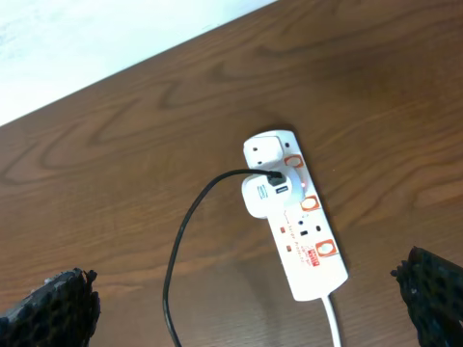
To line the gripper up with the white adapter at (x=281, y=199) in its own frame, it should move 0.050 m to the right and 0.100 m down.
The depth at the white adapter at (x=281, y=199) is 0.346 m.
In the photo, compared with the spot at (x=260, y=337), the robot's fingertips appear higher.
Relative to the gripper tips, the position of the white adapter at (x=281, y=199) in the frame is higher.
